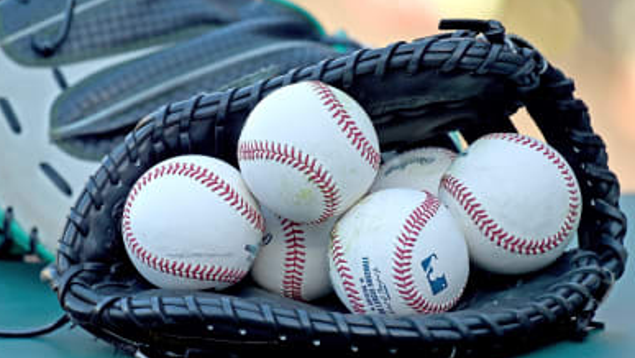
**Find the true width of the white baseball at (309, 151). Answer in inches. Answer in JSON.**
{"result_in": 2.8}

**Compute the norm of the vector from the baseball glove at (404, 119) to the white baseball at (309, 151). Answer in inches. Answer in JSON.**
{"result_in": 4.1}

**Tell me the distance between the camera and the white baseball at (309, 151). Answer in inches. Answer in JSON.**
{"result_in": 35.8}

